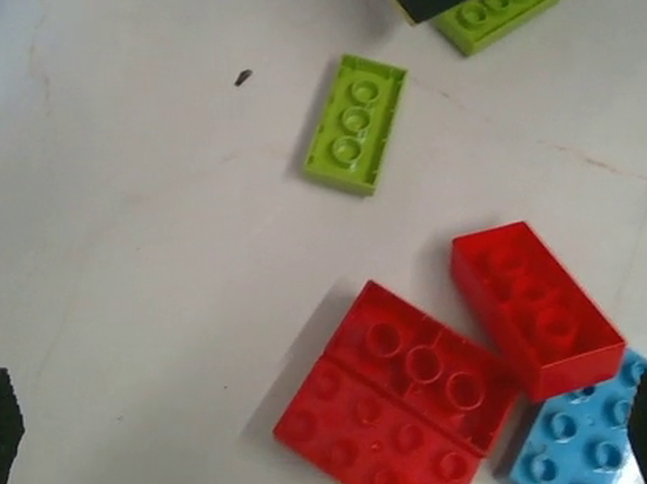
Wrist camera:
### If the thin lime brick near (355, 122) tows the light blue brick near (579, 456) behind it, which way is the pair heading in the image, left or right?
Left.

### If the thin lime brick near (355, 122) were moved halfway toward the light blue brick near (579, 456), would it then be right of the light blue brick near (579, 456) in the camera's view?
No.

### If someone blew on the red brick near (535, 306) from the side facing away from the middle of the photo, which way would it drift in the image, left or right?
Left.

